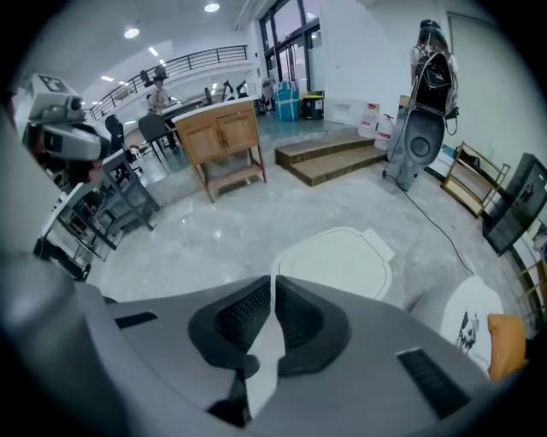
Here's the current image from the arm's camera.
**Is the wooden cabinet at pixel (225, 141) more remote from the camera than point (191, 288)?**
yes

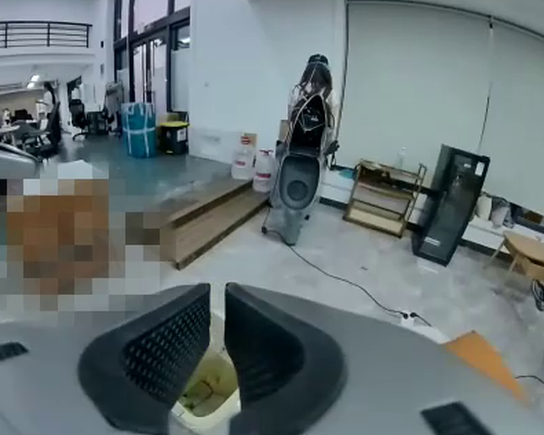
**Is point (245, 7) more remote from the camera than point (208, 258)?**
yes

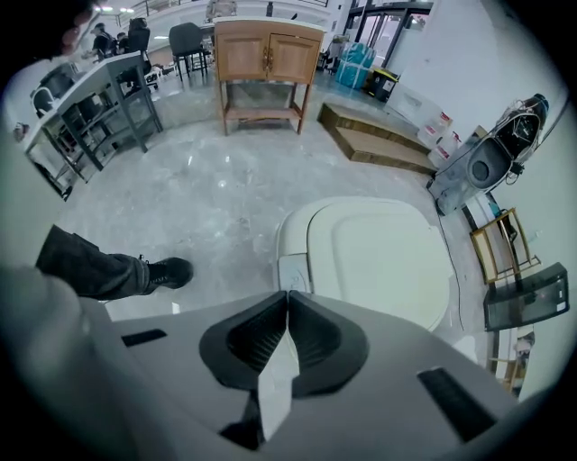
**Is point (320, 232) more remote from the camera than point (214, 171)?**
no

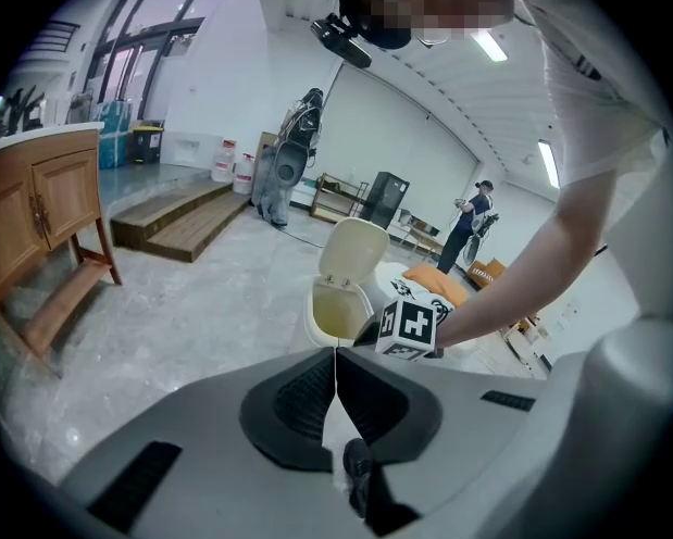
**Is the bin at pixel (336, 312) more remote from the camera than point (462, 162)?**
no

